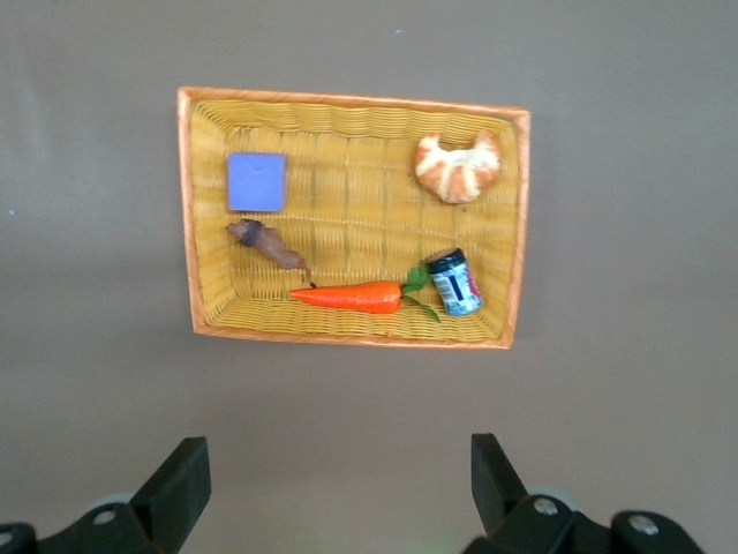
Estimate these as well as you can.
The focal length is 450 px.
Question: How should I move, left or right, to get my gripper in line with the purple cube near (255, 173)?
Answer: Left for the purple cube near (255, 173).

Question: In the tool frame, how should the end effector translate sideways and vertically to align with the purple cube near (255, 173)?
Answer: It's 0.116 metres left and 0.138 metres up.

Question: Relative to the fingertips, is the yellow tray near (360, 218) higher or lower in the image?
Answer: In the image, the yellow tray near (360, 218) appears higher than the fingertips.

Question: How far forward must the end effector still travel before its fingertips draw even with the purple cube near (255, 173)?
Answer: 0.357 metres forward.

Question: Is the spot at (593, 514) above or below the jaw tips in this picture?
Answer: In the picture, the spot at (593, 514) is below the jaw tips.

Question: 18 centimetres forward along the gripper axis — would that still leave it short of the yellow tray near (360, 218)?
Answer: Yes

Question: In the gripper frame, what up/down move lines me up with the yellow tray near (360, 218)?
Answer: You'd move 0.089 metres up.

